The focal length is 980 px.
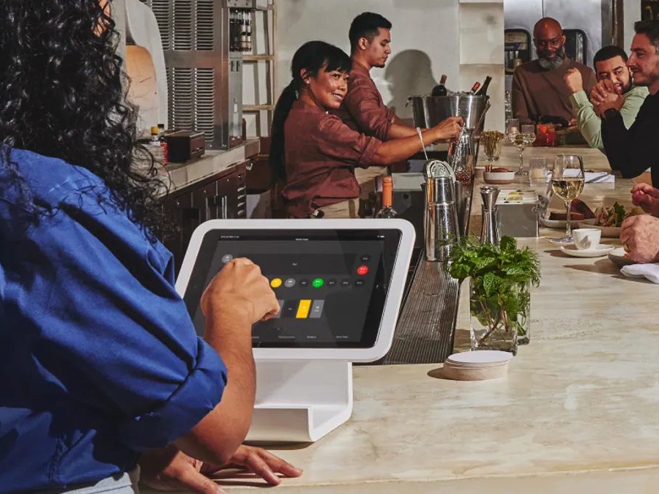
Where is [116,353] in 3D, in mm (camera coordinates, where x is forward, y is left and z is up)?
(800, 175, -88)

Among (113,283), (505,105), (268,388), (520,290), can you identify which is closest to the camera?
(113,283)

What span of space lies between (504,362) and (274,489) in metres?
0.50

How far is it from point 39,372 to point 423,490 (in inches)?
17.0

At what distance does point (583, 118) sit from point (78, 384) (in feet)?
15.8

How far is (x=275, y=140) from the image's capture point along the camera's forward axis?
5.40 metres

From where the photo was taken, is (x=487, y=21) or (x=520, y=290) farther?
(x=487, y=21)

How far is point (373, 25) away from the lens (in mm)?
6258

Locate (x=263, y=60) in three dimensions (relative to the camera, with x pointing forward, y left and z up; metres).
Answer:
(7.97, 0.53, 1.52)

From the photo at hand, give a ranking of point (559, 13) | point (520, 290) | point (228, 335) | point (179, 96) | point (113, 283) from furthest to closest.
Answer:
point (559, 13) → point (179, 96) → point (520, 290) → point (228, 335) → point (113, 283)

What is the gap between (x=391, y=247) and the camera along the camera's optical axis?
126cm

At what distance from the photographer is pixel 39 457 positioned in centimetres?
85

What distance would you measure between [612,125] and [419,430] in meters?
3.31

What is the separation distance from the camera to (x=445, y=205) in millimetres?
2437

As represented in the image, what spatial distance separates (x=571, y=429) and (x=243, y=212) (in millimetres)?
4819

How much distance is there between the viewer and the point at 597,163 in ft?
15.8

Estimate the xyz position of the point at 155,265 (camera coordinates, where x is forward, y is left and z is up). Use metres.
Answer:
(0.84, 0.15, -0.02)

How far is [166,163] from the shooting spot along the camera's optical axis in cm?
461

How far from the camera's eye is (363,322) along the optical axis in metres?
1.19

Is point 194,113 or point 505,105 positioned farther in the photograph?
point 505,105

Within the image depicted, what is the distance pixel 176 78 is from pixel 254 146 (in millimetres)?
899

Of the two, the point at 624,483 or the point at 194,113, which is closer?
the point at 624,483

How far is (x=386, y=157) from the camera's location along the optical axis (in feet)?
17.3
